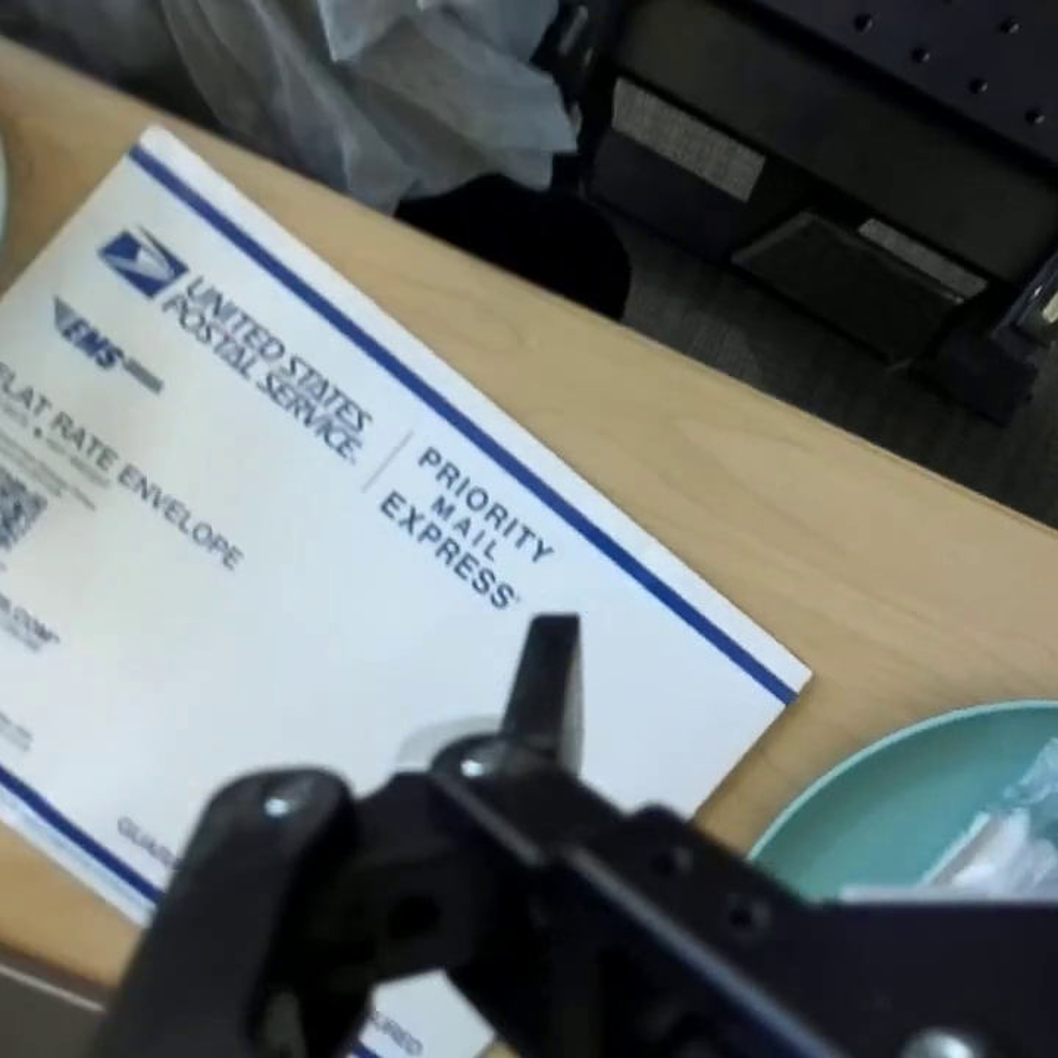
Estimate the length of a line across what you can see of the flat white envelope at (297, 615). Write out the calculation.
Physical span ≈ 23.4 cm
Edges: (78, 878), (483, 395)
Span in the image = √((483 - 78)² + (878 - 395)²) = 630 px
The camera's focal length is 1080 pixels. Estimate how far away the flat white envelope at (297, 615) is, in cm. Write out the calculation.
Depth = focal length × physical span / span in the image = 1080 × 23.4 / 630 = 40.1 cm
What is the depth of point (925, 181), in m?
0.429
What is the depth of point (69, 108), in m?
0.385
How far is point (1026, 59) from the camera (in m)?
0.416
